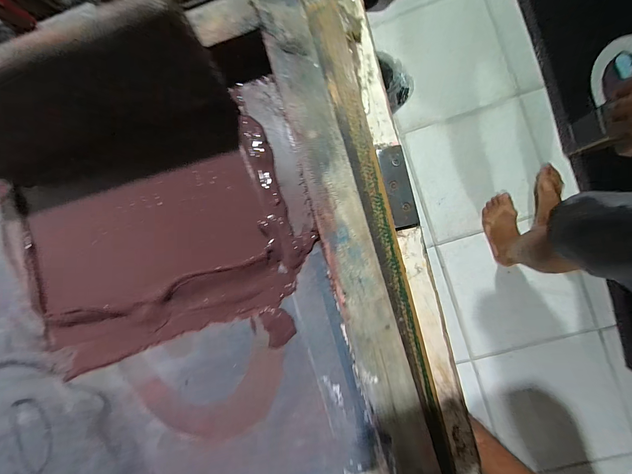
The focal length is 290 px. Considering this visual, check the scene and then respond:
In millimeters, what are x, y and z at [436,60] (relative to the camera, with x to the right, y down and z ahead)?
(422, -614, 1008)

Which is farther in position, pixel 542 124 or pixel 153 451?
pixel 542 124

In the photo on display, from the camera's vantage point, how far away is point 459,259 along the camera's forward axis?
101.6 centimetres

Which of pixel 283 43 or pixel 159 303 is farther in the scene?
pixel 159 303

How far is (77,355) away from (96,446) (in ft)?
0.299

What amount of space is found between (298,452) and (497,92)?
1121 mm

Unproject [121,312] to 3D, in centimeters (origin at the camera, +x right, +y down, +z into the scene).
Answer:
(-18.8, 7.3, 28.0)

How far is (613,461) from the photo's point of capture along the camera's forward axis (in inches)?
39.47

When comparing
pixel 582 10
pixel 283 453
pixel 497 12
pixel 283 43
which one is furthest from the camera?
pixel 497 12

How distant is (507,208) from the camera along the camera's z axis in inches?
35.89

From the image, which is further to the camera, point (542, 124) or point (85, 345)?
point (542, 124)

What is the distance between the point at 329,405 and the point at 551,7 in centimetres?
126.5

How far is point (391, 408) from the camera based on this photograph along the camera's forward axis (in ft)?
0.722

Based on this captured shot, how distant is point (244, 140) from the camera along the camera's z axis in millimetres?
269

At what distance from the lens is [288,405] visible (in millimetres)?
268

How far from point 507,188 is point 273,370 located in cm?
102.3

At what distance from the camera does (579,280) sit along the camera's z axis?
2.985ft

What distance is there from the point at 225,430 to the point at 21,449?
214 mm

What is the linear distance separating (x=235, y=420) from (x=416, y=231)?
24.7 centimetres

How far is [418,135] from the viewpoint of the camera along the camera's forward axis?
3.149 feet

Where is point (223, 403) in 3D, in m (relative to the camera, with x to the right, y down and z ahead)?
(-0.088, 0.158, 0.275)

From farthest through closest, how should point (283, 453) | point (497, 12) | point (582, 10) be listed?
point (497, 12), point (582, 10), point (283, 453)

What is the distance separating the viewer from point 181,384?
10.99 inches
